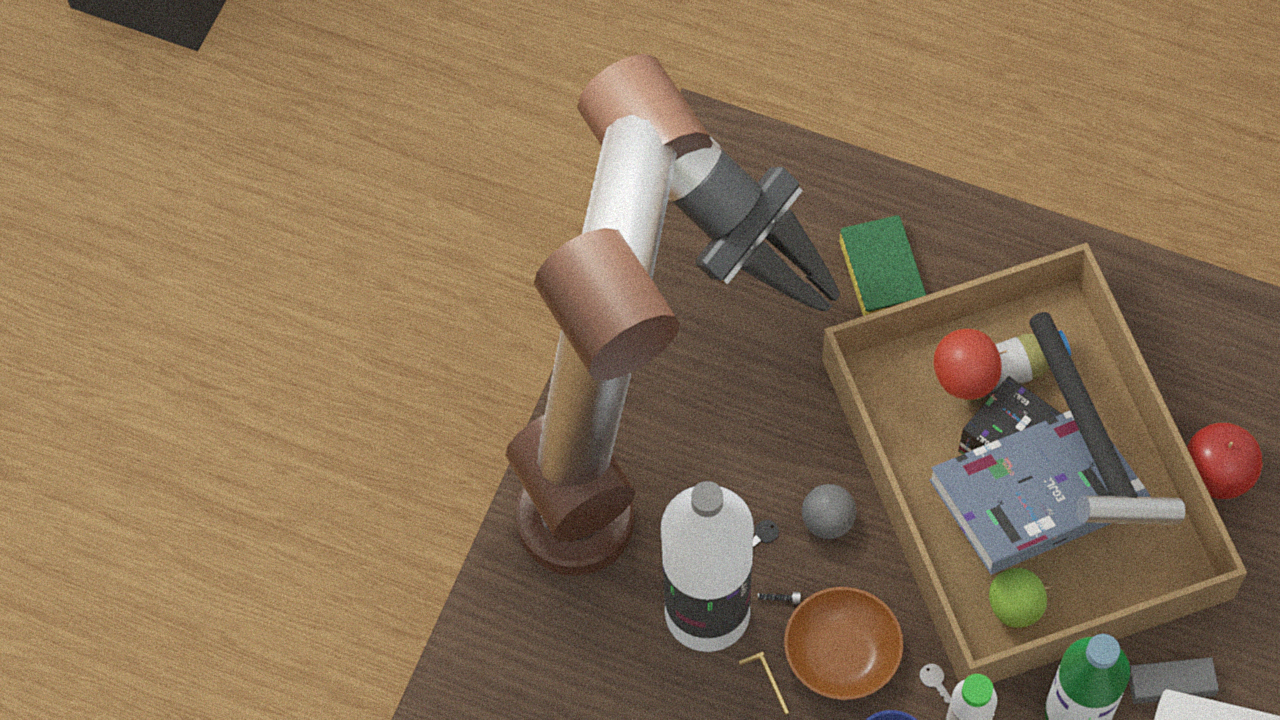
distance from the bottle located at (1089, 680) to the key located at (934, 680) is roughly 0.21 meters
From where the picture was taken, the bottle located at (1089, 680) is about 2.49 meters away.
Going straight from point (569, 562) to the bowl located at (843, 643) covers 0.29 meters.
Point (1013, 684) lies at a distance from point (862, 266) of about 0.49 meters.
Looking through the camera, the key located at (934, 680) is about 2.65 meters away.
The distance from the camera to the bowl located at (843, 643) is 2.67 meters.
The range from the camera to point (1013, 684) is 2.65 meters.
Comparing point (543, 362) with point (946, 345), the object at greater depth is point (543, 362).
